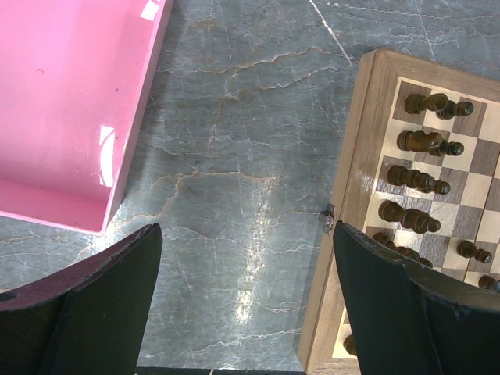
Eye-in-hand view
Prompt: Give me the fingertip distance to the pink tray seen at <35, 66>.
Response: around 7.8in

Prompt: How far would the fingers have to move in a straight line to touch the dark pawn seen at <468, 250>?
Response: around 10.1in

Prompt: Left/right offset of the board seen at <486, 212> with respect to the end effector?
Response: 8.8in right

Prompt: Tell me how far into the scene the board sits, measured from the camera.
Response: around 12.4in

